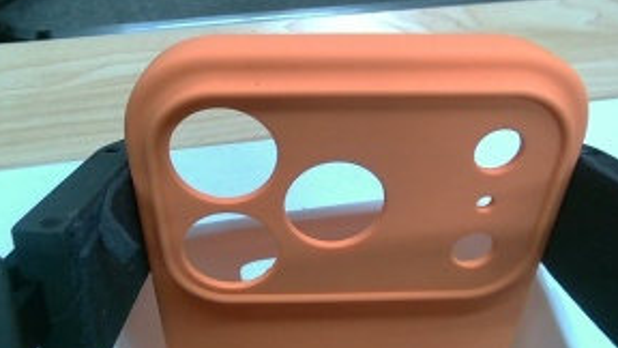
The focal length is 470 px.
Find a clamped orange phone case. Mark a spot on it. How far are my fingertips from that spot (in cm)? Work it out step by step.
Where the fingertips would meet: pixel (335, 162), depth ~ 11.2 cm
Clamped orange phone case: pixel (374, 321), depth ~ 8.6 cm
Ahead = object depth - fingertip depth = 8.6 - 11.2 = -2.6 cm
Right of the fingertips ~ 0.5 cm
Down from the fingertips ~ 2.9 cm
Straight-line distance = sqrt(ahead**2 + right**2 + down**2) = sqrt((-2.6)**2 + 0.5**2 + 2.9**2) = 3.9 cm
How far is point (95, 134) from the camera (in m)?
0.248
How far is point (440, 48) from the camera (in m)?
0.065
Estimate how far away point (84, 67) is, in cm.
27.1
